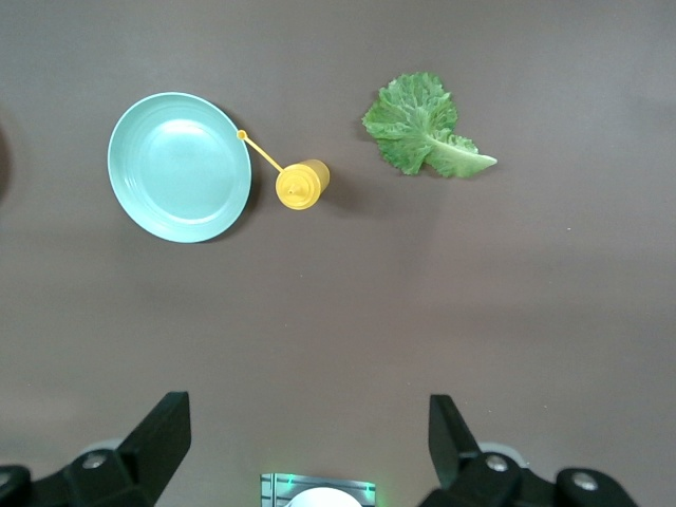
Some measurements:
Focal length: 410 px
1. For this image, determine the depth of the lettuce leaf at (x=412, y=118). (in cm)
52.1 centimeters.
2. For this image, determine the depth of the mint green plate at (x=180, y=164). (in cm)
56.5 centimeters.
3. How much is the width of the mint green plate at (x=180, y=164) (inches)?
Around 7.4 inches, I'd say.
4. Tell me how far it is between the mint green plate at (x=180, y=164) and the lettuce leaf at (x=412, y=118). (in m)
Approximately 0.321 meters.
